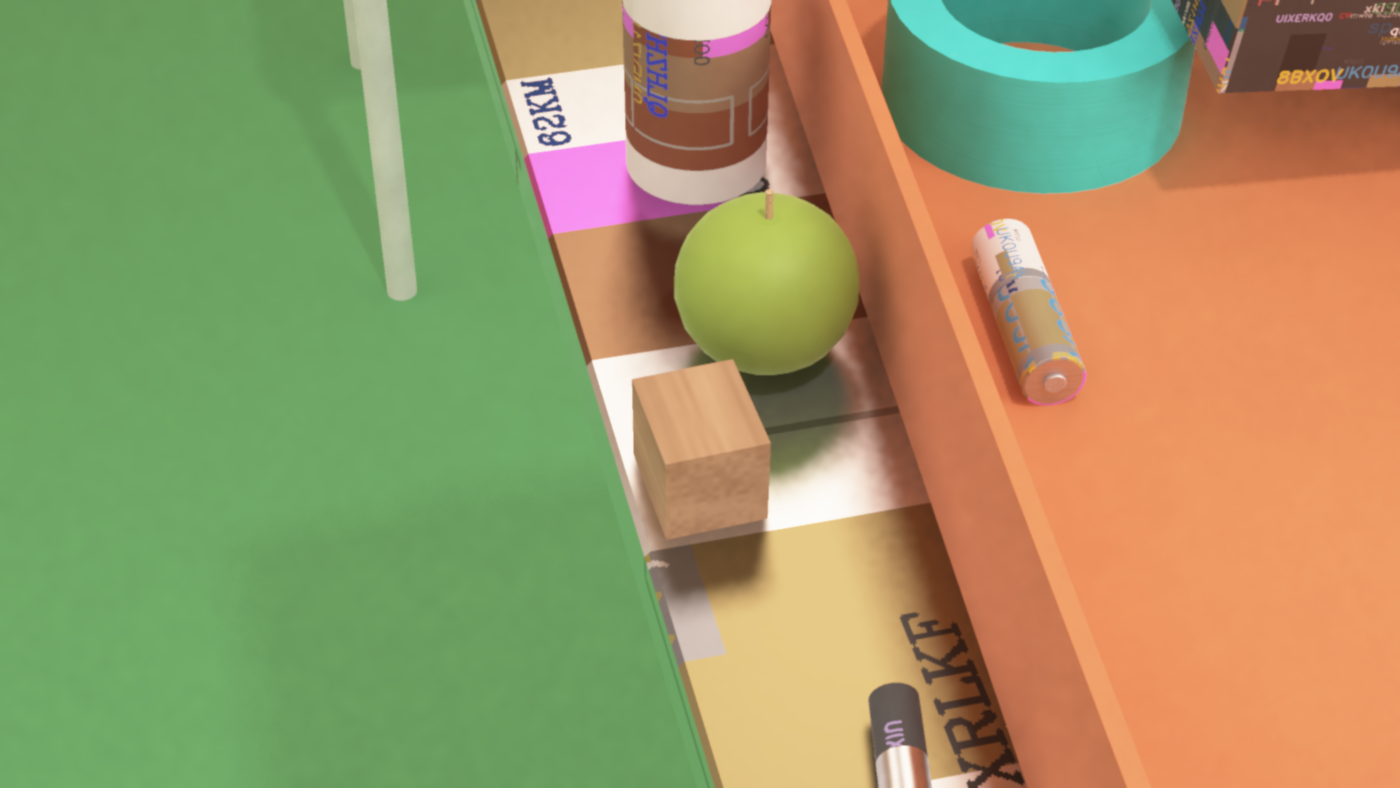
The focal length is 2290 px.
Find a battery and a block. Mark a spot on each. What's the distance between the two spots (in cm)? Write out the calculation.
Battery: at (1027, 313), depth ≈ 73.5 cm
Block: at (700, 449), depth ≈ 67.6 cm
Gap across the image ≈ 11.3 cm
Depth gap = 73.5 - 67.6 = 5.9 cm
Straight-line distance = √(gap across the image² + depth gap²) = √(11.3² + 5.9²) = 12.7 cm
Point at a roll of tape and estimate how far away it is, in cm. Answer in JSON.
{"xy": [1037, 96], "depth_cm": 78.5}
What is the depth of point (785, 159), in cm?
83.2
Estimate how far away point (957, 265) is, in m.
0.784
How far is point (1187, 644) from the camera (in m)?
0.660
